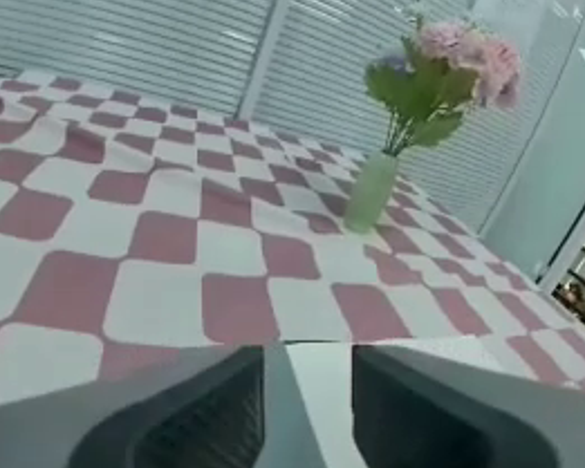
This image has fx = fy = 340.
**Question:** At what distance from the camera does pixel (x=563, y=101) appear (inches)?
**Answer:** I'd say 44.8 in.

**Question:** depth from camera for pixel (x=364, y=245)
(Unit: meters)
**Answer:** Approximately 0.451 m.

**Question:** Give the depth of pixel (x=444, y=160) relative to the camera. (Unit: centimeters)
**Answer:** Around 106.1 cm.

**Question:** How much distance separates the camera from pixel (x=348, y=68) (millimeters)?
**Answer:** That's 812 mm.

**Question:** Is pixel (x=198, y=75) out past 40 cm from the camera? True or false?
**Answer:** True

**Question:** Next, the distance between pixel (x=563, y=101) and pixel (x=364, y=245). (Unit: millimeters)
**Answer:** Somewhere around 1402 mm.

